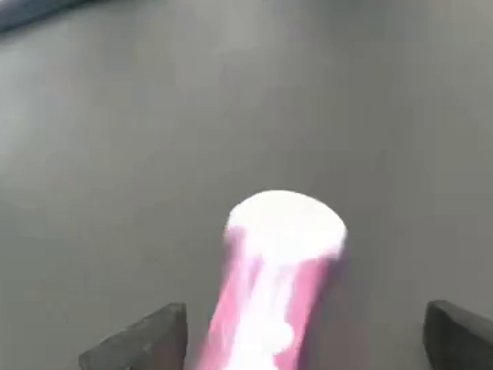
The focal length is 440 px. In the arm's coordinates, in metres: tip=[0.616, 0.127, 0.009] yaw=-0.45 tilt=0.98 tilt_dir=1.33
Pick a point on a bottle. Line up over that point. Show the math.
Bottle: at (262, 338)
Going straight down, the gripper lands at: (308, 321)
Error right in the image ≈ -0.011 m
Error up in the image ≈ -0.005 m
Image right, in the arm's axes = (cos(yaw), sin(yaw)) = (cos(-0.45), sin(-0.45)) = (0.900, -0.435)
Image up, in the arm's axes = (-sin(yaw), cos(yaw)) = (0.435, 0.900)
Move = error right × image right + error up × image up = -0.011 × (0.900, -0.435) + (-0.005) × (0.435, 0.900) = (-0.012, 0.000) m
Goal = tip + move = (0.616, 0.127) + (-0.012, 0.000) = (0.604, 0.127) m
Distance to move = √((-0.012)² + 0.000²) = 0.012 m
Lined up already (within 0.02 m)? 0.012 < 0.02, so yes
